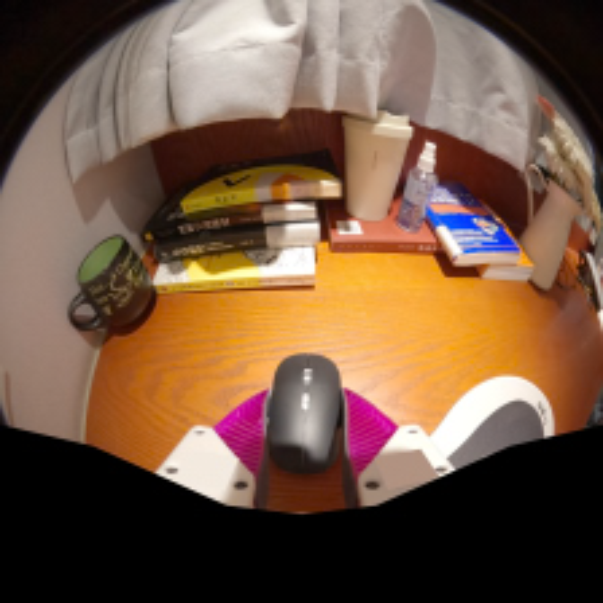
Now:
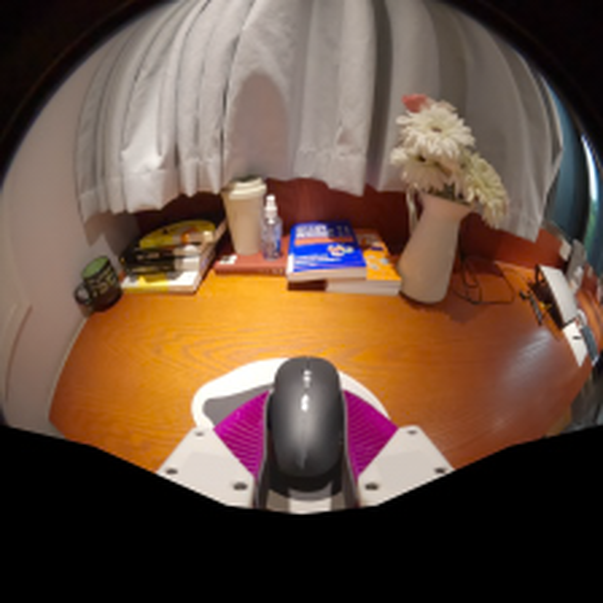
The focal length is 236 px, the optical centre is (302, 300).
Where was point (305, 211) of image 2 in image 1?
hidden
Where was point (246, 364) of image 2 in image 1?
[453, 402]
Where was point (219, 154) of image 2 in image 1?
[379, 62]
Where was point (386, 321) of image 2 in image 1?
[532, 314]
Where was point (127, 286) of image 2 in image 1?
[166, 283]
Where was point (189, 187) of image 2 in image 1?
[330, 94]
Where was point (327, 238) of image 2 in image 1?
[461, 207]
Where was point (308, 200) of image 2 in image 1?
hidden
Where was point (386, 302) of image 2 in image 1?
[524, 290]
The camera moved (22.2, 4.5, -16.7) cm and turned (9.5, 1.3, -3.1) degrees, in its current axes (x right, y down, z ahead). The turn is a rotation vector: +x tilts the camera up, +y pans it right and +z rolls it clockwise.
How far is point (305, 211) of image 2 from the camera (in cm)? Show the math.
Same point in image 1: hidden, so can't triangulate
Depth ≈ 55.9 cm
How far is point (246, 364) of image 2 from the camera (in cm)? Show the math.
Same point in image 1: (453, 402)
Lens distortion: too large to triangulate
Depth ≈ 33.1 cm
